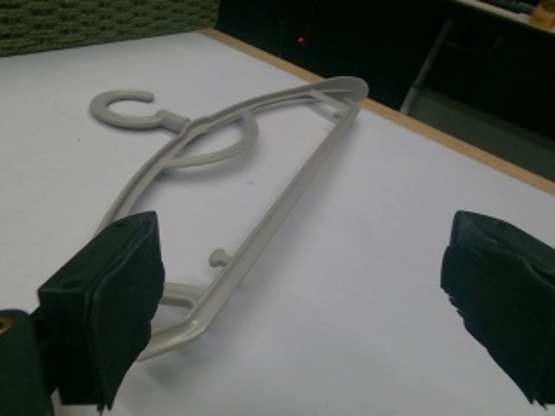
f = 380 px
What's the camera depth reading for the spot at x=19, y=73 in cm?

30.2 centimeters

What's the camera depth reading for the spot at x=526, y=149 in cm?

154.2 centimeters

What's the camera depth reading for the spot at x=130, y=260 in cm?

7.4 centimeters

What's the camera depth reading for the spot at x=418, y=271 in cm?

24.0 centimeters

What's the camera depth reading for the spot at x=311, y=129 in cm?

35.9 centimeters

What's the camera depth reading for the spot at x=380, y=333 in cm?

19.5 centimeters

